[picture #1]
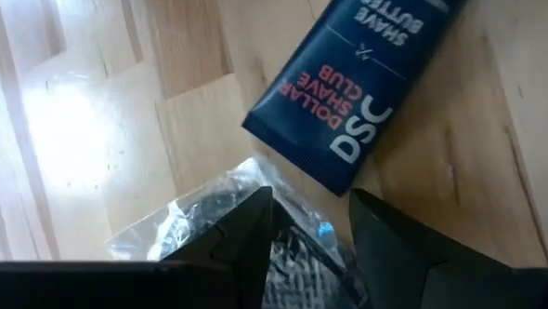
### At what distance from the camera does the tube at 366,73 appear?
92 millimeters

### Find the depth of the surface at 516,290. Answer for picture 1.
37 millimeters

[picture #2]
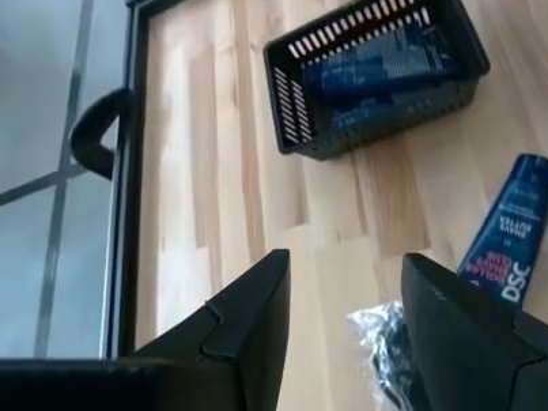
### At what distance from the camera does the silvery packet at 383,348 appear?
288 millimeters

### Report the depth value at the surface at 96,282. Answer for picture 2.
1750 millimeters

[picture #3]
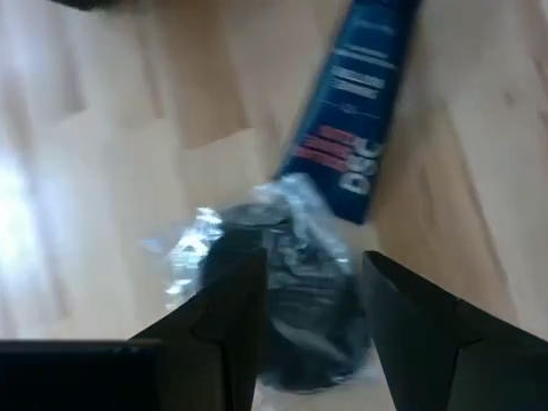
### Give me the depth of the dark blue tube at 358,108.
151 millimeters

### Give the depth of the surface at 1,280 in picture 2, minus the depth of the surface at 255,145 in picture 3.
1885 millimeters

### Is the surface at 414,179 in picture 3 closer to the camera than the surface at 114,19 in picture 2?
yes

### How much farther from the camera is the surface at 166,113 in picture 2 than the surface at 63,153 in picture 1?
332 millimeters

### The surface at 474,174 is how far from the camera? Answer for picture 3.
154 millimeters

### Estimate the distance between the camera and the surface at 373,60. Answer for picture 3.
145 millimeters

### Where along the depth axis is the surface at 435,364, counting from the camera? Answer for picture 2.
82 millimeters

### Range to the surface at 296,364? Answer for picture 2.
327 millimeters

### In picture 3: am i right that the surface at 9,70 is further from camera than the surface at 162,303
yes

